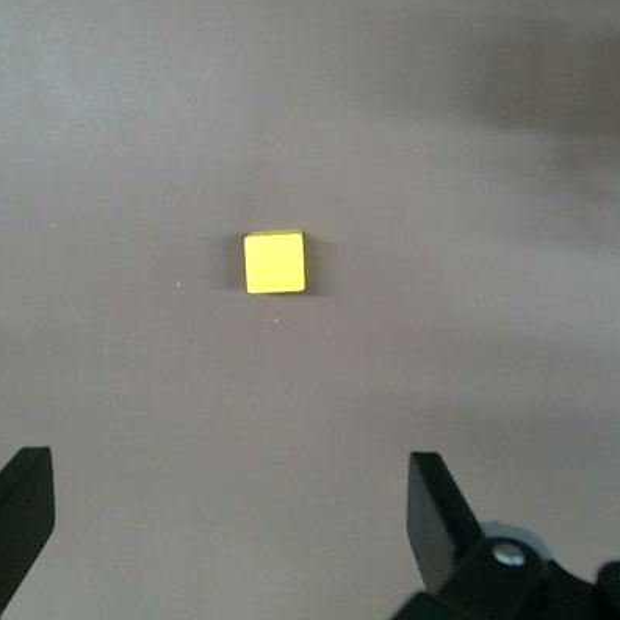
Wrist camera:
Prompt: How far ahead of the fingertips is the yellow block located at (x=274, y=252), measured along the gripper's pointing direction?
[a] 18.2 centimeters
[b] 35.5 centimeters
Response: b

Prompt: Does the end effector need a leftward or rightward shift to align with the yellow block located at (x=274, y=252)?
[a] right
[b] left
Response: a

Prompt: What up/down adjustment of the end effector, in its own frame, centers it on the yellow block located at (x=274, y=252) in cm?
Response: Up by 1.4 centimeters.

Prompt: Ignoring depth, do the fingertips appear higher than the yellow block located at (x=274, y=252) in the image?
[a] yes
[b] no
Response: b

